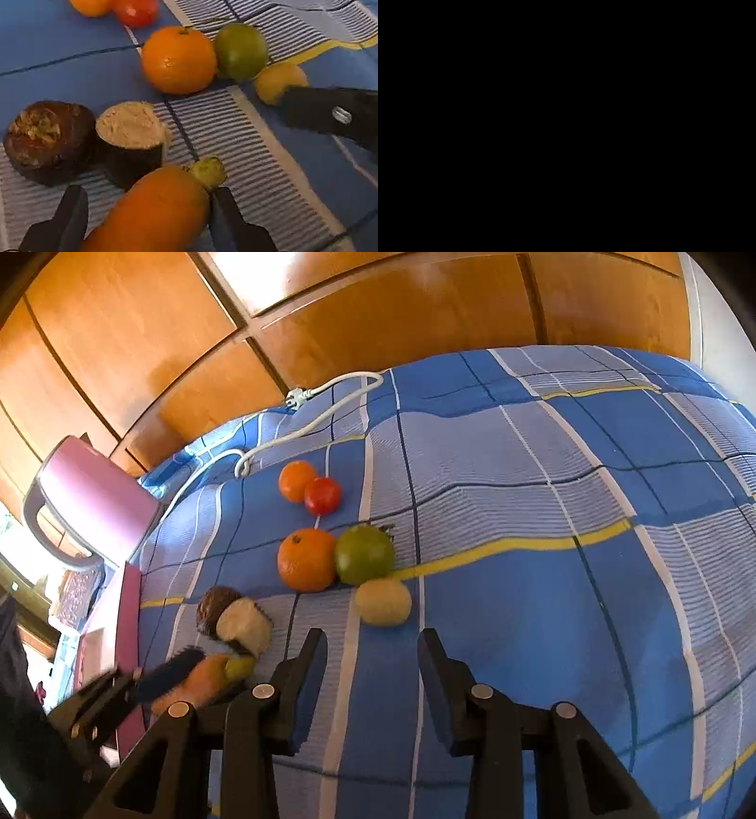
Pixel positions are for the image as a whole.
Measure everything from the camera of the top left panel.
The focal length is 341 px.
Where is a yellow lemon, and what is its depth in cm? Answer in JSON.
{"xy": [277, 80], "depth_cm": 17.3}
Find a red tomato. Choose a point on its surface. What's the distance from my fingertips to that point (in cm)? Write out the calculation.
Where the fingertips would meet: pixel (146, 194), depth ~ 13.1 cm
Red tomato: pixel (135, 6), depth ~ 21.4 cm
Forward = object depth - fingertip depth = 21.4 - 13.1 = 8.3 cm
Right of the fingertips ~ -0.7 cm
Down from the fingertips ~ -9.9 cm
Distance = sqrt(forward**2 + right**2 + down**2) = sqrt(8.3**2 + (-0.7)**2 + (-9.9)**2) = 12.9 cm
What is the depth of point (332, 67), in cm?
20.1
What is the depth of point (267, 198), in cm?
14.2
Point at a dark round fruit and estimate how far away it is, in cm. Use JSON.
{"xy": [48, 141], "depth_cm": 13.7}
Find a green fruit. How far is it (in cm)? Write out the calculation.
Location: (241, 51)
Opposite edges: (236, 22), (247, 81)
Size in the image = sqrt((247 - 236)**2 + (81 - 22)**2) = 60 px
Physical size ~ 3.4 cm
Distance from the camera = focal length * physical size / size in the image = 341 * 3.4 / 60 = 19.3 cm
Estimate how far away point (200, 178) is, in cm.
11.9
